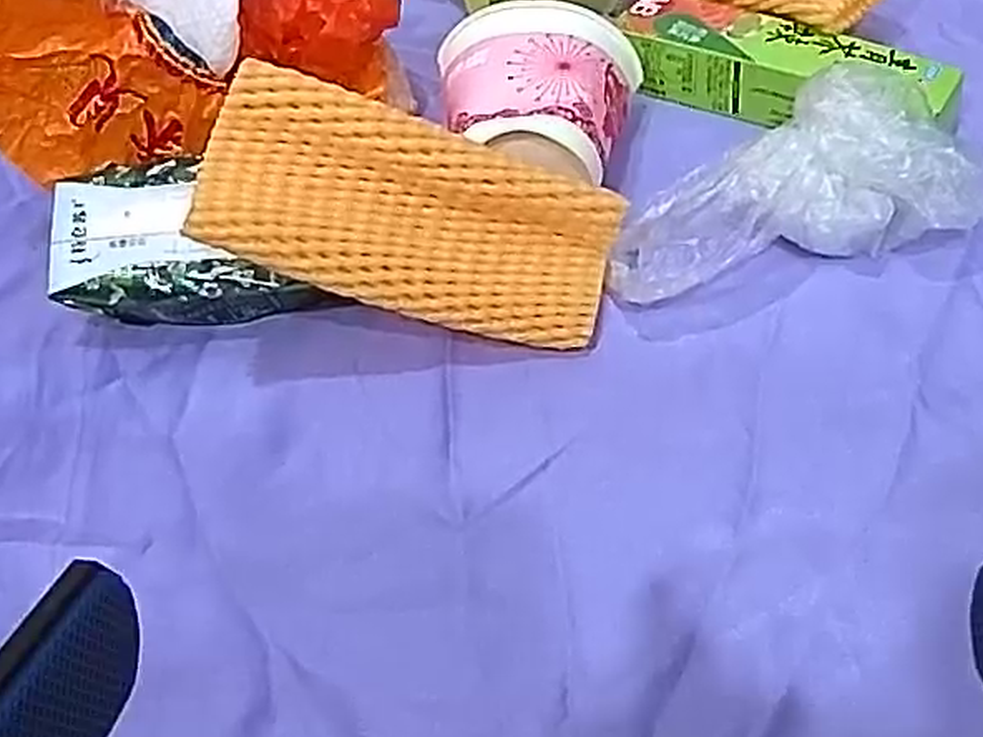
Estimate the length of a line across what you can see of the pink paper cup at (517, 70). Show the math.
Real span ≈ 8.0 cm
Opposite edges: (441, 43), (629, 109)
Span in the image = √((629 - 441)² + (109 - 43)²) = 199 px
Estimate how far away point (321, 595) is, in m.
0.279
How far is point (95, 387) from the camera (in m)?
0.348
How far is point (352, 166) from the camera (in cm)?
32.3
